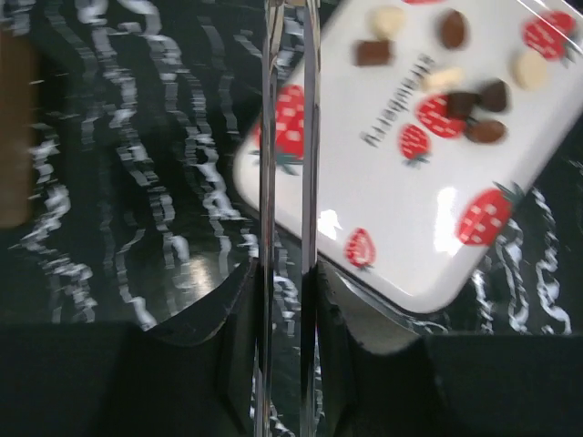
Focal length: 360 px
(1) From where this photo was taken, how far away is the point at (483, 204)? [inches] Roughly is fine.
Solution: 14 in
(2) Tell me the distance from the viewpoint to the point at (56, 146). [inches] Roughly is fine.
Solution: 13 in
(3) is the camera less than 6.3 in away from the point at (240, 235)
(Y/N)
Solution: N
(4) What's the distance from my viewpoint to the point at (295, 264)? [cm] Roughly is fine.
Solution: 36 cm
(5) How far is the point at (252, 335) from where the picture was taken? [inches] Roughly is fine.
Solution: 5 in
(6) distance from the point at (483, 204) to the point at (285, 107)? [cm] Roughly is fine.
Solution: 23 cm
